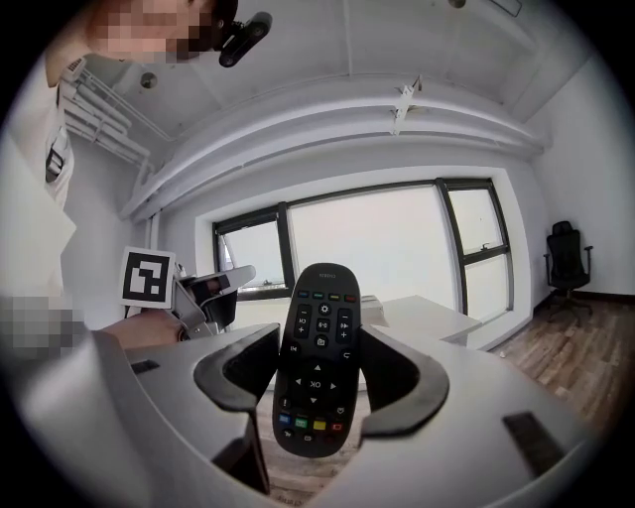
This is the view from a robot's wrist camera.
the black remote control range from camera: 0.09 meters.
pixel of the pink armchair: Not visible.
